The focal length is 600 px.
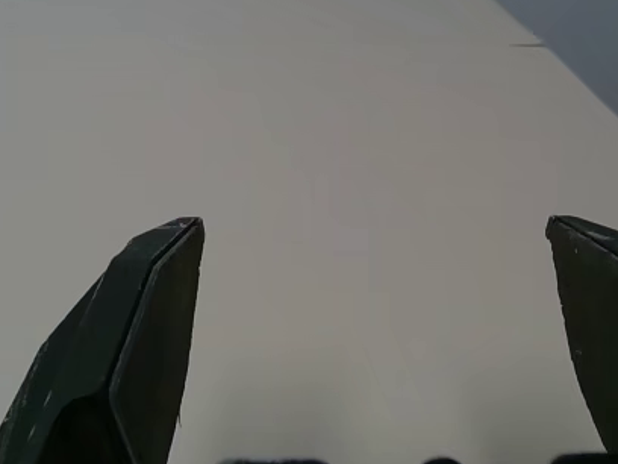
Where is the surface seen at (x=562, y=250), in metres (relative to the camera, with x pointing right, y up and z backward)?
(0.049, -0.004, -0.113)

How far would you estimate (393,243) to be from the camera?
0.247 meters

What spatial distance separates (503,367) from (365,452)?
6.0cm

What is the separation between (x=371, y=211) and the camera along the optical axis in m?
0.262

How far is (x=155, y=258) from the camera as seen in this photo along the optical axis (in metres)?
0.099

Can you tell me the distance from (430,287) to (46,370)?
6.74 inches

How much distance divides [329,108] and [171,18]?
5.86 inches

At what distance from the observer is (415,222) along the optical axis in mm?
259

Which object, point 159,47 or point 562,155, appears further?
point 159,47

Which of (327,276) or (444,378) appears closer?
(444,378)

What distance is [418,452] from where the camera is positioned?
17.6cm

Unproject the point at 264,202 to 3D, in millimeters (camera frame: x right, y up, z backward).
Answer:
(-19, 13, -259)

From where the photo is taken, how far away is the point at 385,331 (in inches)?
8.28

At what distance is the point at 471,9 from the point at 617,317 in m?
0.449

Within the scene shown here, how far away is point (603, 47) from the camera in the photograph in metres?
1.146

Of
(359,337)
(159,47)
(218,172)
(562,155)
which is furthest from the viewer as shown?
(159,47)

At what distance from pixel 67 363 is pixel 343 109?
26.8cm

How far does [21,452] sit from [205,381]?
4.76 inches

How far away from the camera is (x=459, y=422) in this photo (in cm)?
18.5

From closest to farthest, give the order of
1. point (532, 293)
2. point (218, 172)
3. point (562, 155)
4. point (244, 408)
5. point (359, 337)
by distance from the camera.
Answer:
point (244, 408), point (359, 337), point (532, 293), point (218, 172), point (562, 155)

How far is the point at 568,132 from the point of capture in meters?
0.339

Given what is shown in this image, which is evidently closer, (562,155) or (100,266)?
(100,266)

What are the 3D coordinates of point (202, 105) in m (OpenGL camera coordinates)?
(-0.057, 0.067, -0.317)
